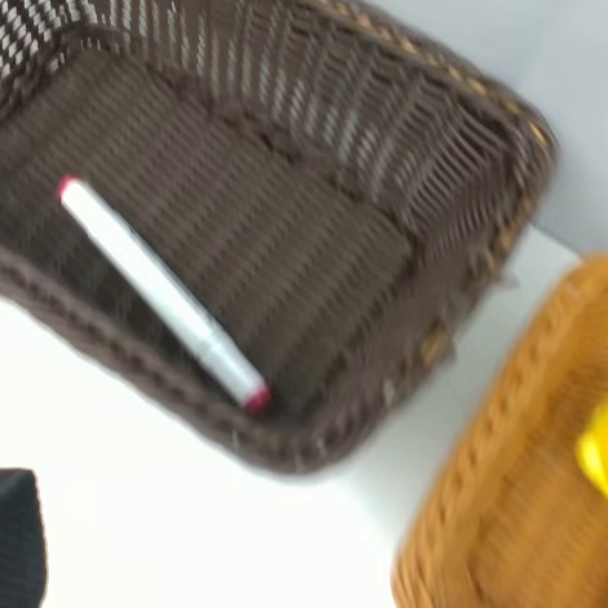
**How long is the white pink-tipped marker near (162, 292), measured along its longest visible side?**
164 mm.

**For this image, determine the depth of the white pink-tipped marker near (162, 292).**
391 mm.

